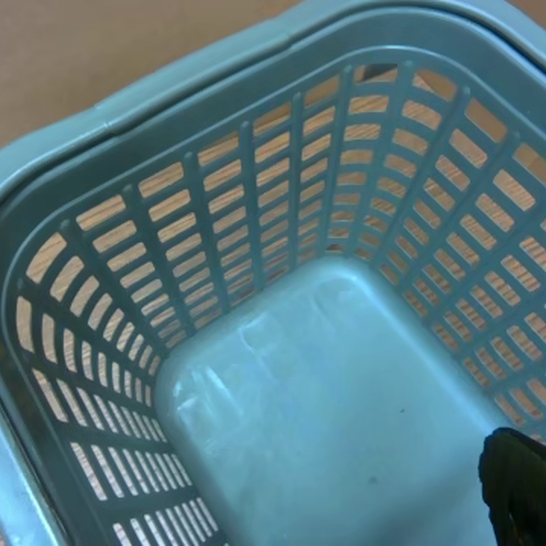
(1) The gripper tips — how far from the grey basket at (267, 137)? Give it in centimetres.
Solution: 19.5
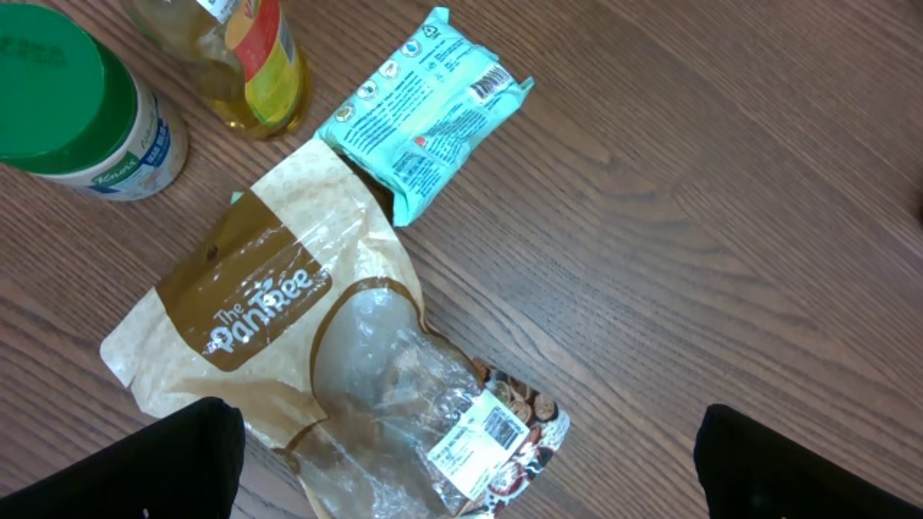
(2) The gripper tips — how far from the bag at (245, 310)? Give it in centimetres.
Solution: 16.6
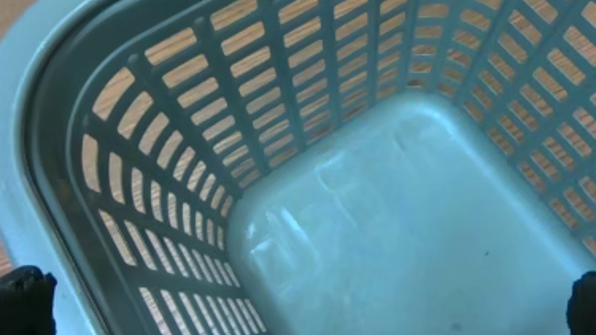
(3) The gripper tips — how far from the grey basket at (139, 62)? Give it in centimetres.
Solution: 17.7
